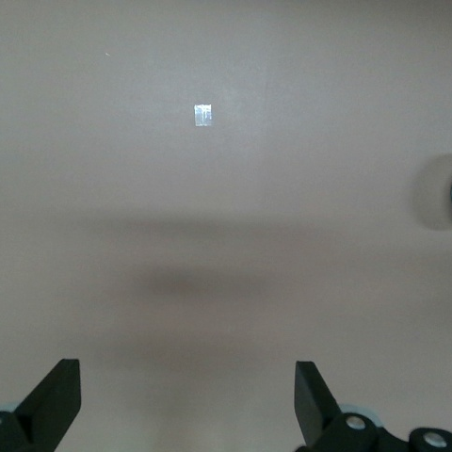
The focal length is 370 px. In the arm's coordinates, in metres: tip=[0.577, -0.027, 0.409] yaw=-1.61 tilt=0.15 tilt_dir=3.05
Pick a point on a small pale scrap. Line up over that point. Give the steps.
Small pale scrap: pixel (203, 118)
Spot straight below the gripper: (207, 207)
Gap right in the picture ≈ -0.002 m
Gap up in the picture ≈ 0.132 m
Picture right, in the arm's axes = (cos(yaw), sin(yaw)) = (cos(-1.61), sin(-1.61)) = (-0.039, -0.999)
Picture up, in the arm's axes = (-sin(yaw), cos(yaw)) = (0.999, -0.039)
Move = gap right × picture right + gap up × picture up = -0.002 × (-0.039, -0.999) + 0.132 × (0.999, -0.039) = (0.132, -0.003) m
New position = tip + move = (0.577, -0.027) + (0.132, -0.003) = (0.709, -0.030) m
Length of the move = √(0.132² + (-0.003)²) = 0.132 m
Lined up before moving (within 0.02 m)? 0.132 ≥ 0.02, so no
